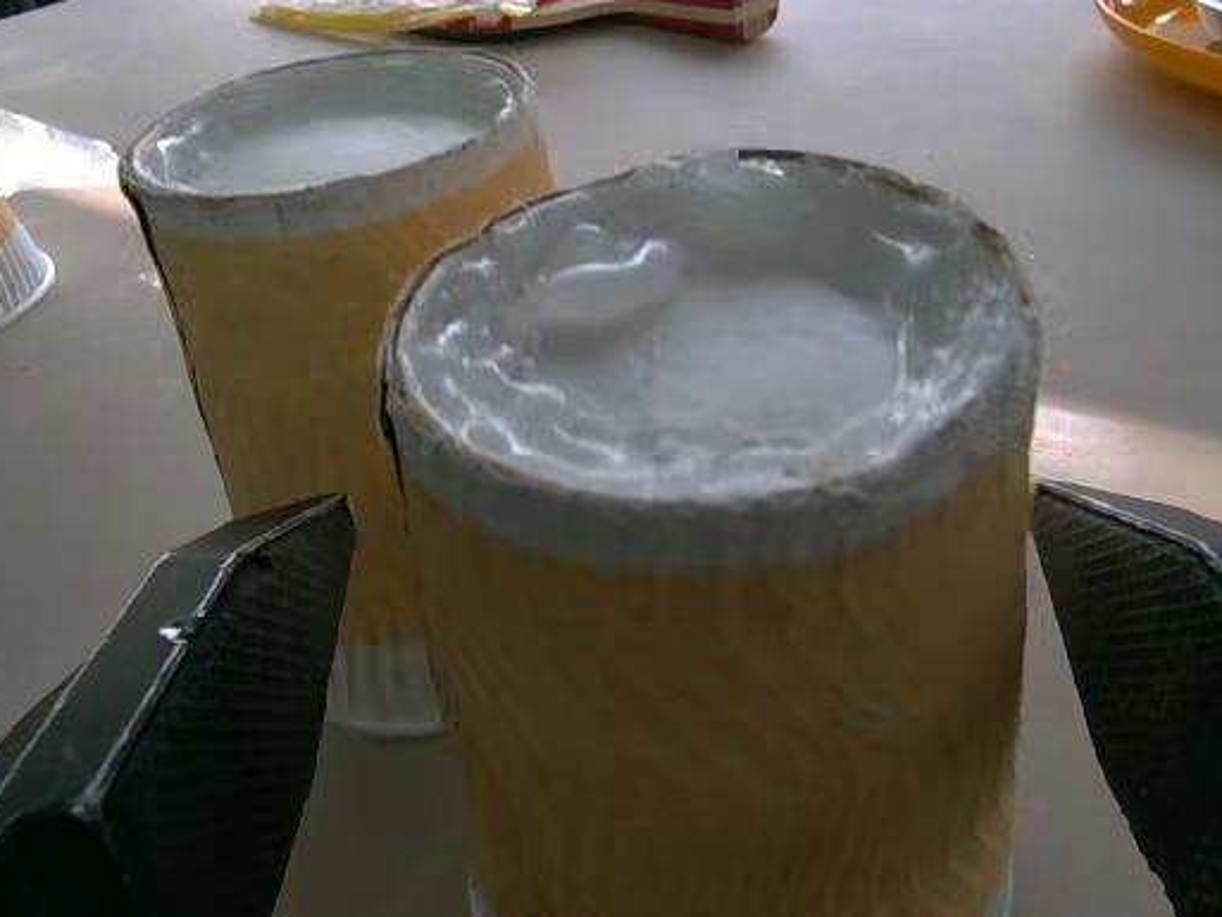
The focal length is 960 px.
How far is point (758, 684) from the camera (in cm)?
7.0
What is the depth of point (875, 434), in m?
0.069
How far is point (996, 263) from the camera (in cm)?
8.1
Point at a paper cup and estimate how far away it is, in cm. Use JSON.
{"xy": [718, 489], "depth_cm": 6.6}
